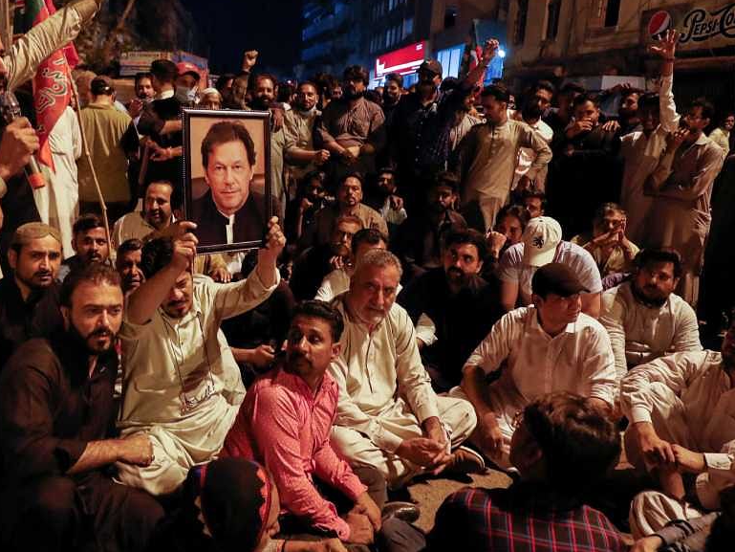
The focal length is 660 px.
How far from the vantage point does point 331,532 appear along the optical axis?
284 centimetres

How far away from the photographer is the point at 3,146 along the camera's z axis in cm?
203

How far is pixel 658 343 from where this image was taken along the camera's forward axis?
16.0ft

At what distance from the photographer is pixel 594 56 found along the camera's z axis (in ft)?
66.7

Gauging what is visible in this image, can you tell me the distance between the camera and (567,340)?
13.8 feet

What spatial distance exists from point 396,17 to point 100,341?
169 ft

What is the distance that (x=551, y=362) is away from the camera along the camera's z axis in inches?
167

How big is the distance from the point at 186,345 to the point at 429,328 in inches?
90.0

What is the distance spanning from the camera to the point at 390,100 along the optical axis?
10.2 m

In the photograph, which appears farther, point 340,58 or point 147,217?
point 340,58

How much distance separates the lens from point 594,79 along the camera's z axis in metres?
17.4

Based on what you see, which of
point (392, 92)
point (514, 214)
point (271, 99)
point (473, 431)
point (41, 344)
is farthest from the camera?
point (392, 92)

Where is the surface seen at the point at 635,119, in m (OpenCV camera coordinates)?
(3.10, -1.85, 8.27)

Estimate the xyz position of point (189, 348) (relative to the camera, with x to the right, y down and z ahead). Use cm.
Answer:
(-95, 39, 343)

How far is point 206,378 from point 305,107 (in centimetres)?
508

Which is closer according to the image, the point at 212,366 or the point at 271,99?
the point at 212,366

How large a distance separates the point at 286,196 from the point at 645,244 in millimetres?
3811

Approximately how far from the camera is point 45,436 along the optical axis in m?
2.48

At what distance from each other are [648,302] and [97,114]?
478 centimetres

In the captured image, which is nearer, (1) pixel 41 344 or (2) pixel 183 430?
(1) pixel 41 344

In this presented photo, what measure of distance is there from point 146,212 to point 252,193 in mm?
1623

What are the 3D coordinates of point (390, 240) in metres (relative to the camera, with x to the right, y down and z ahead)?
(0.21, -0.35, 6.65)

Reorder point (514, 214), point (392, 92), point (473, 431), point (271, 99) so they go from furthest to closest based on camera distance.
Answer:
point (392, 92) → point (271, 99) → point (514, 214) → point (473, 431)
